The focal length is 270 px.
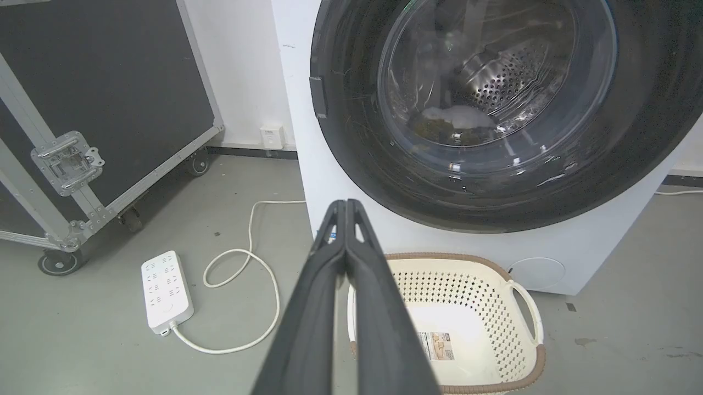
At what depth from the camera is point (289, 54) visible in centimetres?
41.1

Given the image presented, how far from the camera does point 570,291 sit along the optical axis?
0.578 m

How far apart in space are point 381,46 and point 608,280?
0.783 metres

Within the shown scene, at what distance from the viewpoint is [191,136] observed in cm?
104.7

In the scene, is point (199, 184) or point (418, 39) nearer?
point (418, 39)

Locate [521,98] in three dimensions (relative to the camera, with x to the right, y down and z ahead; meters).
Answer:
(0.268, -0.144, 0.407)

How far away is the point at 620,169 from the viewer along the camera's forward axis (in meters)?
0.348

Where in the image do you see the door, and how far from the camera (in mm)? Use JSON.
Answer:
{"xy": [351, 137], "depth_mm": 443}

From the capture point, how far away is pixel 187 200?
1050 millimetres

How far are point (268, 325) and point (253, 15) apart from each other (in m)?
0.973

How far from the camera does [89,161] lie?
26.39 inches

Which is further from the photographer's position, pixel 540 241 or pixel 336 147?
pixel 540 241

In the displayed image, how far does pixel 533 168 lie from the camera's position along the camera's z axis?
405 mm

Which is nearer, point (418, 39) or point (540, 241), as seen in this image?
point (418, 39)

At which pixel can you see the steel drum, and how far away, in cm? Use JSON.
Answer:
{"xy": [500, 77], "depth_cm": 39.8}

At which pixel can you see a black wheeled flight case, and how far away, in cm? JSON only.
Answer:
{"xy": [99, 99], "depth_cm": 68.9}

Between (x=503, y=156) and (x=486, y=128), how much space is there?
0.186 feet

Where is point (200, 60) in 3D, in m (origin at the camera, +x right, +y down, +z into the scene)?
(-0.582, -0.518, 1.045)

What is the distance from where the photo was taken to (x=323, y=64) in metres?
0.385

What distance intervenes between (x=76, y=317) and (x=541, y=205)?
1079 millimetres
